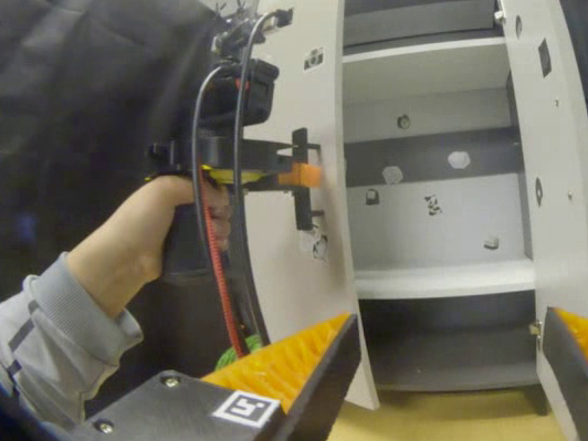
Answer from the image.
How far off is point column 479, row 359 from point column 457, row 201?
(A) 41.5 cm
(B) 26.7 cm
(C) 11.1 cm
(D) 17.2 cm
A
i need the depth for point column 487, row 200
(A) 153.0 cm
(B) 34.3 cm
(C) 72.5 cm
C
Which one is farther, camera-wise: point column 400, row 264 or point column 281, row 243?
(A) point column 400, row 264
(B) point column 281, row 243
A
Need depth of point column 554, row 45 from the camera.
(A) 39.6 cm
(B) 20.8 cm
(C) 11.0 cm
B
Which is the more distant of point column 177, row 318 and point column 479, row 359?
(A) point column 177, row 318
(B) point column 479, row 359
A
